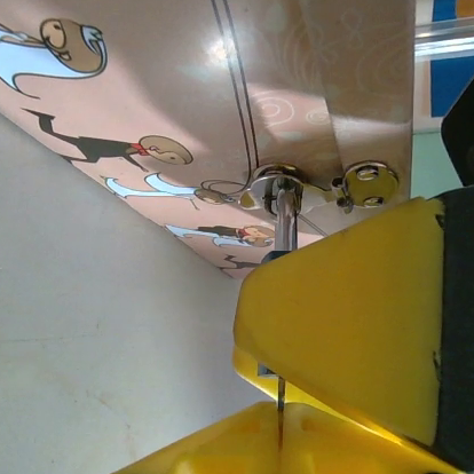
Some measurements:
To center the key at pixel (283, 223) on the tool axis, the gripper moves 0.00m right and 0.03m up.
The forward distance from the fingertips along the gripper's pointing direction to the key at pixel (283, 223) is 0.03m.
